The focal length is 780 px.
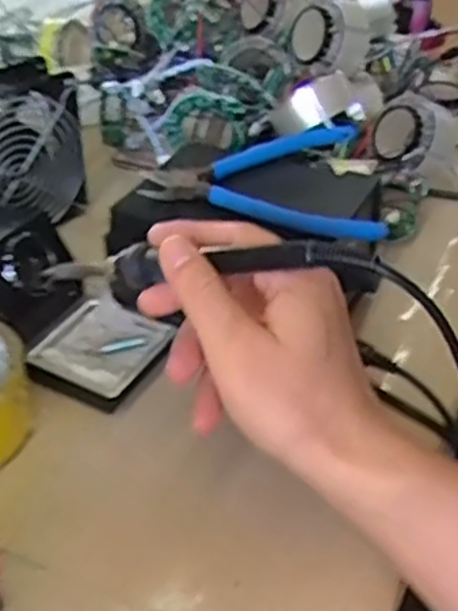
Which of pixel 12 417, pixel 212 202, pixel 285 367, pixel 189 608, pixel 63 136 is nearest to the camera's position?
pixel 285 367

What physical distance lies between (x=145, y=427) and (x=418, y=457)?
0.518ft

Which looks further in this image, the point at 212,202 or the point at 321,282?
the point at 212,202

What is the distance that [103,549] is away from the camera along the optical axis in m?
0.38

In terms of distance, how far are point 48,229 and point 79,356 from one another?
0.264 ft

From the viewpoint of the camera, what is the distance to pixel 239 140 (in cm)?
59.5

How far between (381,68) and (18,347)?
0.42 metres

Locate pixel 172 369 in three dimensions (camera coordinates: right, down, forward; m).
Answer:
(-0.027, 0.031, 0.378)

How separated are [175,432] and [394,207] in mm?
253

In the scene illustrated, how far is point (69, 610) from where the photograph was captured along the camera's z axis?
1.172 ft

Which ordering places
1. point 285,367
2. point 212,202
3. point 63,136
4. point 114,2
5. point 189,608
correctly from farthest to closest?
point 114,2 > point 63,136 > point 212,202 > point 189,608 > point 285,367

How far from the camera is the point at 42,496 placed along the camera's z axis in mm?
414

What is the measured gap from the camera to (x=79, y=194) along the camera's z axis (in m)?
0.60

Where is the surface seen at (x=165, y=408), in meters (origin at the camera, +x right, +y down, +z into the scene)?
(-0.036, 0.058, 0.444)

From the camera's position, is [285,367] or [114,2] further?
[114,2]

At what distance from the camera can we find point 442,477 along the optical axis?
13.67 inches

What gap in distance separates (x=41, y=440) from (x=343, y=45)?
376mm

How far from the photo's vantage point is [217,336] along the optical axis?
333 millimetres

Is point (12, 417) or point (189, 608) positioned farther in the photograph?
point (12, 417)

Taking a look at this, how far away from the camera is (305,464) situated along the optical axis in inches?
13.49

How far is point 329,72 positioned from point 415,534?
397mm

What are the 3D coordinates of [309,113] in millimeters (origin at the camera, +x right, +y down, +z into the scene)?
(63, -150, 605)

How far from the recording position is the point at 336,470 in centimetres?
33.9
